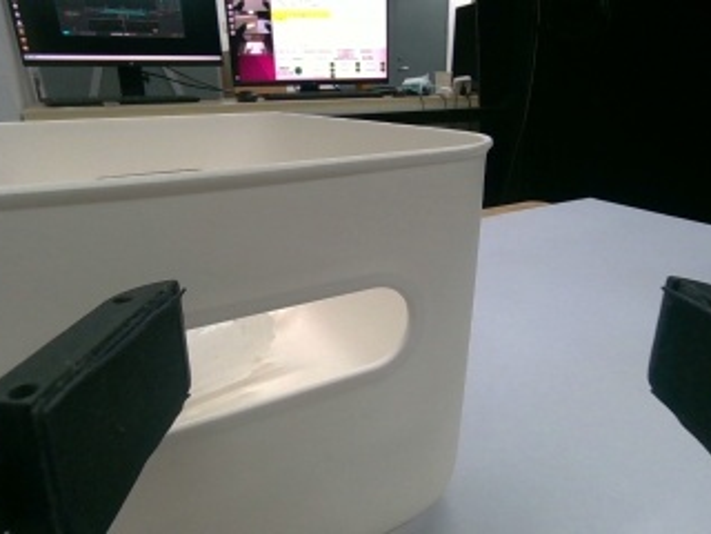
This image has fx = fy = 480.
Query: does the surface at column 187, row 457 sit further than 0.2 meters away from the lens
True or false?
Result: false
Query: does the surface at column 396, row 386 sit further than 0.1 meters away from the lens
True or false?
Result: true
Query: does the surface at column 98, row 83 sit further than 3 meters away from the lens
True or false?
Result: false
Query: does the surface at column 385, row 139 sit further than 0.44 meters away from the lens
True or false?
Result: false
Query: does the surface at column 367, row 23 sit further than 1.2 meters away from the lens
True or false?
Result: true
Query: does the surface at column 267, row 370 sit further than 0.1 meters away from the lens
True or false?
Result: true
